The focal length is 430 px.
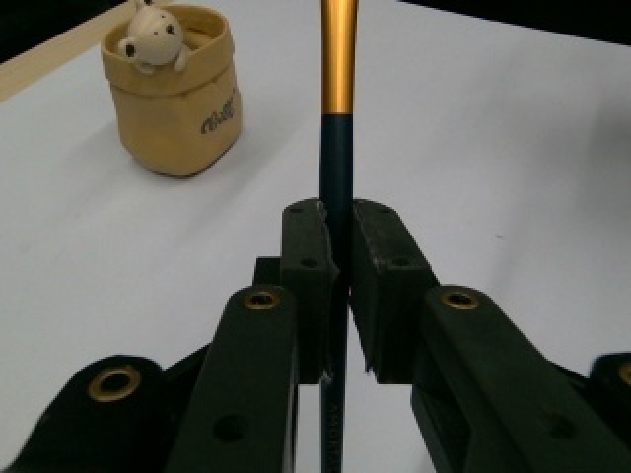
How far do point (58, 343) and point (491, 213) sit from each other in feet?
0.82

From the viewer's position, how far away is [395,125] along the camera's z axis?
0.32 m

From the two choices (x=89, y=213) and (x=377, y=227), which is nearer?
(x=377, y=227)

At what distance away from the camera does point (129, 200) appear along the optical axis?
26.8 centimetres

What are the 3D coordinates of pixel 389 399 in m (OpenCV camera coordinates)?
(0.033, 0.073, 0.192)

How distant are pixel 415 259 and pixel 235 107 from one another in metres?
0.23

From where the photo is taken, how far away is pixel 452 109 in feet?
1.09

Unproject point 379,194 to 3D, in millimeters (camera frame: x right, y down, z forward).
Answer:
(41, -27, 274)

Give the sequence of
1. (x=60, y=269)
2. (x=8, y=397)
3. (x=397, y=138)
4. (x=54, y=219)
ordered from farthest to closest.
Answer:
1. (x=397, y=138)
2. (x=54, y=219)
3. (x=60, y=269)
4. (x=8, y=397)

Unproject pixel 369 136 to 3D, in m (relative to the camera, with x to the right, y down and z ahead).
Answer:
(0.039, -0.072, 0.310)

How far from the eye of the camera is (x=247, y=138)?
1.009 ft

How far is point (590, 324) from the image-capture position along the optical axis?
0.713 ft

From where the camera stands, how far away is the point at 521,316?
0.720ft

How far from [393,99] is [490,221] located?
0.443 feet

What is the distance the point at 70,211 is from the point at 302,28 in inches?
11.02

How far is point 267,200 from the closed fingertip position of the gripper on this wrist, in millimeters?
163

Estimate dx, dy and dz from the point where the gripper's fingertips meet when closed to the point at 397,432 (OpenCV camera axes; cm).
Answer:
(2.7, 7.6, 6.9)

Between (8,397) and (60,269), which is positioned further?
(60,269)

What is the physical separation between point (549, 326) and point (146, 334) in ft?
0.66

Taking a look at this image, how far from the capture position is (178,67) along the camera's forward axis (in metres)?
0.23

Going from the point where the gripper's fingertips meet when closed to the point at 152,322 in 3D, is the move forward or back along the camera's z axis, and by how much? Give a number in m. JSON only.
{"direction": "forward", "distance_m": 0.101}

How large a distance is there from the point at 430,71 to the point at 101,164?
273 mm

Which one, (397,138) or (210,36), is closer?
(210,36)

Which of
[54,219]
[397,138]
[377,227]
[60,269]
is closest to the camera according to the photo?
[377,227]

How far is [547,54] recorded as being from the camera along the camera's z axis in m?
0.39

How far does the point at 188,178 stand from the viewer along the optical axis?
281 mm

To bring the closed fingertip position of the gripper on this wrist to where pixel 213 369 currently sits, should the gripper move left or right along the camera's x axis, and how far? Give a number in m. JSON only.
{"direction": "left", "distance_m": 0.021}
